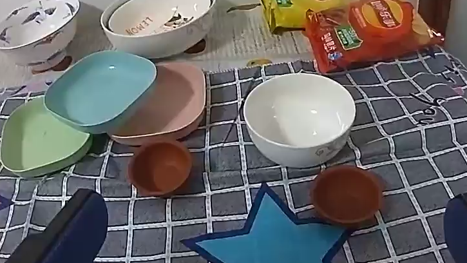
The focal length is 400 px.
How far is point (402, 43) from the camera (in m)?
0.565
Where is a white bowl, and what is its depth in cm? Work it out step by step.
Position in the image: (299, 119)
Edge pixels: (244, 120), (353, 120)
Size in the image = 353 - 244 = 109 px
Physical size ≈ 12.1 cm
Distance = focal length × physical size / size in the image = 400 × 12.1 / 109 = 44.4 cm
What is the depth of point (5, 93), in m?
0.554
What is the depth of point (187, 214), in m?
0.390
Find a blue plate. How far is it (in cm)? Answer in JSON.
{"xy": [102, 90], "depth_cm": 50.6}
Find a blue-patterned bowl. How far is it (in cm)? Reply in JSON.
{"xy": [37, 26], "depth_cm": 66.5}
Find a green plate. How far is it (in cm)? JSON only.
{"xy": [40, 142], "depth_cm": 47.6}
